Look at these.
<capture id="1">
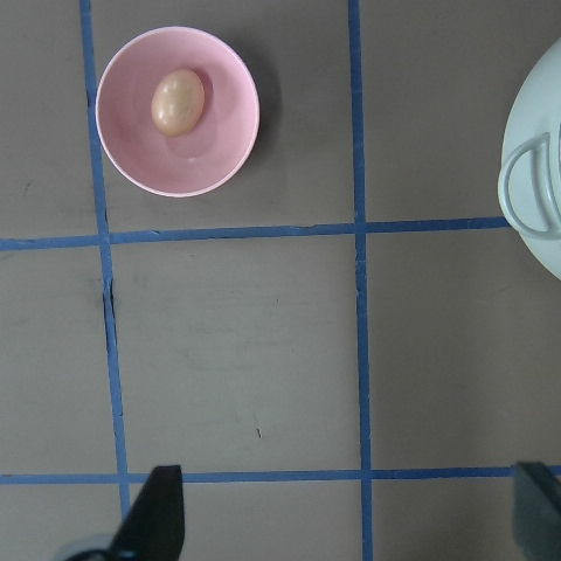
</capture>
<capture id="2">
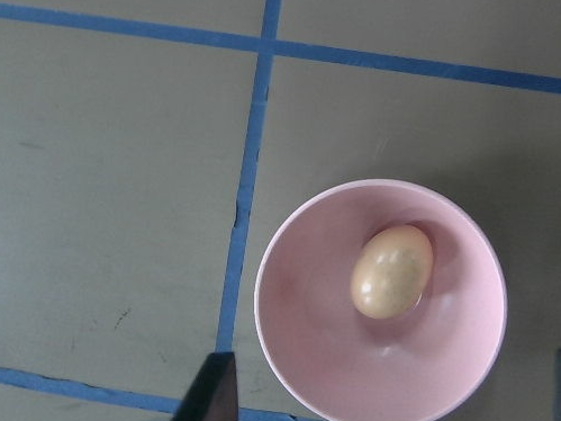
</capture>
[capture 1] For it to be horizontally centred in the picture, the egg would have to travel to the right.
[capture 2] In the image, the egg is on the right.
